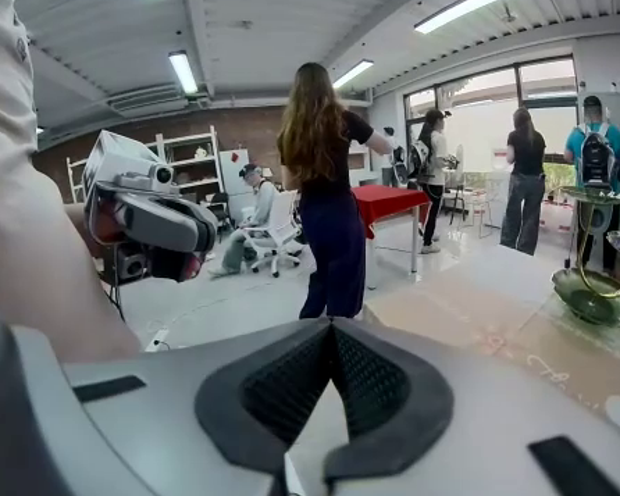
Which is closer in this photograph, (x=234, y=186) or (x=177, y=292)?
(x=177, y=292)

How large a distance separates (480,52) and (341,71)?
8.391 ft

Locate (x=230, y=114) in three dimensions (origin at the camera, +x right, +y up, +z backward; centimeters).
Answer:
(-179.1, 279.7, -388.7)

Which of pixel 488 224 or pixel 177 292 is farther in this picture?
pixel 488 224

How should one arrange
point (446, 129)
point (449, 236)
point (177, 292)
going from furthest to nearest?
point (446, 129) → point (449, 236) → point (177, 292)

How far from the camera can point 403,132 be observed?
13.638 ft

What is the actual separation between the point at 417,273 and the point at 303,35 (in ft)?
11.00

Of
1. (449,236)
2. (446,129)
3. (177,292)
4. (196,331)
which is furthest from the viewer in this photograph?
(446,129)

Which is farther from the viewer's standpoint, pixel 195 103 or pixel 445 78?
pixel 195 103

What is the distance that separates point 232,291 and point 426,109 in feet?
16.15

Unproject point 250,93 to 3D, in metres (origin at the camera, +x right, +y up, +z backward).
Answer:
(-1.345, 3.222, -3.735)

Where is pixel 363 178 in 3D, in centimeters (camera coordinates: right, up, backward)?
(132.9, 173.4, -495.1)

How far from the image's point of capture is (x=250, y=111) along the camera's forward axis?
399.4 cm

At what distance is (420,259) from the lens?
2.15 m

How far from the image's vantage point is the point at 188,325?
163.6cm

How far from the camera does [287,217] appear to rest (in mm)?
2208

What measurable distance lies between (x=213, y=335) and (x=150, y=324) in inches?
27.13

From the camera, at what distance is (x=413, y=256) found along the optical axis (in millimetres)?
1890

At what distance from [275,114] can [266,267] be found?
363.8 cm

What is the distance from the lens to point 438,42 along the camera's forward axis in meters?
1.94

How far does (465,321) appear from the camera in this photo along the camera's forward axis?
374 mm

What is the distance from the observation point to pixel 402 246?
8.179ft

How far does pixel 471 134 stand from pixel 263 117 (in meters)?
4.32
